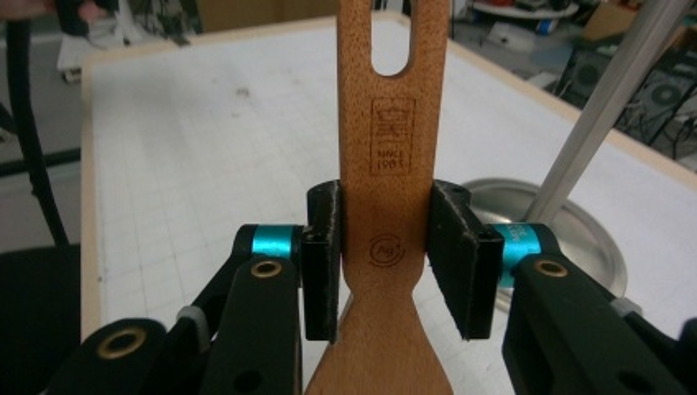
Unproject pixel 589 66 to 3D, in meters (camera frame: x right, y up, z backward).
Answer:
(0.978, 0.528, -1.437)

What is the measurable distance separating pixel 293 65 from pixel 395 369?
1.616 feet

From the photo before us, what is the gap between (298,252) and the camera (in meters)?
0.080

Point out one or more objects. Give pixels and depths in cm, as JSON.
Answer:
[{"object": "stand", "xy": [566, 223], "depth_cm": 29.8}, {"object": "spatula", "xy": [387, 165], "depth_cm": 8.8}]

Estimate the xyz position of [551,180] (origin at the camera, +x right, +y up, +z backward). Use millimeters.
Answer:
(139, 11, -244)

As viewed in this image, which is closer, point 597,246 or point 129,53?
point 597,246

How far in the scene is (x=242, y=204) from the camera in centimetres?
31.0

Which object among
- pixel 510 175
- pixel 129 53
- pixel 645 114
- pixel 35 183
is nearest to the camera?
pixel 510 175

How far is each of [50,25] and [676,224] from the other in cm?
296.7

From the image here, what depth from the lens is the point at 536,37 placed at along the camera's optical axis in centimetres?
253.9

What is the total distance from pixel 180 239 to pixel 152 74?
1.050ft

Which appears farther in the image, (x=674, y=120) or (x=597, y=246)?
(x=674, y=120)

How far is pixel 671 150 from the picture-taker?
5.103 ft

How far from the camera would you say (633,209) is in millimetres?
322

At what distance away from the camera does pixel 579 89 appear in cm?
149.6

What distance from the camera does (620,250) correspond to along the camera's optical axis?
0.286 metres

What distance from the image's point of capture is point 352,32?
0.077 metres
